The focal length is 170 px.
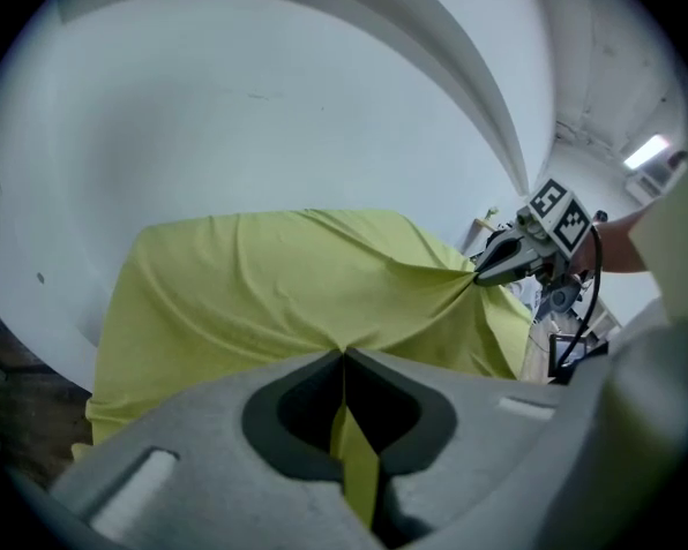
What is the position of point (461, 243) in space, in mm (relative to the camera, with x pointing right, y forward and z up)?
(1272, 1667, 331)

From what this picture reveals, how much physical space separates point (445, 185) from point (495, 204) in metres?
1.46

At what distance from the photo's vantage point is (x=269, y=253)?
0.29 m

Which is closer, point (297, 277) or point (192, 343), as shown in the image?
point (192, 343)

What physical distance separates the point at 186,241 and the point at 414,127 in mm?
830

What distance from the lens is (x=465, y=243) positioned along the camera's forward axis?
1.76m

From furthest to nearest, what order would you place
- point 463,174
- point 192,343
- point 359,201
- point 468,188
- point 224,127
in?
point 468,188 > point 463,174 > point 359,201 > point 224,127 > point 192,343

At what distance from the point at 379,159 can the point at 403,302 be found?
1.847ft

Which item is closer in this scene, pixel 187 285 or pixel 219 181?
pixel 187 285

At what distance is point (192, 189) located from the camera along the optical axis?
34.1 cm

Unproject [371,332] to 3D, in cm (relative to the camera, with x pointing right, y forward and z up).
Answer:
(3.4, 21.4, -7.3)

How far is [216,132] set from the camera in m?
0.29

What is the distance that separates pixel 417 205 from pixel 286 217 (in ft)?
2.44

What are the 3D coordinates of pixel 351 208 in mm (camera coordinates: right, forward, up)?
(30, 657, 265)

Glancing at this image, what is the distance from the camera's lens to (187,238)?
266 millimetres

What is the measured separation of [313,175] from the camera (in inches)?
19.70

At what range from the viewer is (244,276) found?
24.1 centimetres

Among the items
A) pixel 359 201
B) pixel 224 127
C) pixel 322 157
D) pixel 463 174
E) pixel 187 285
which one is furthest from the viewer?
pixel 463 174

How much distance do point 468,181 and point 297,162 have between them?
1187 mm

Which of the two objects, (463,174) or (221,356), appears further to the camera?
(463,174)

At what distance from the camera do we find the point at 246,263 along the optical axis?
261 mm

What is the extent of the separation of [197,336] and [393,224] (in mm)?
567

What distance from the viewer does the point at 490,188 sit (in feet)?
4.10
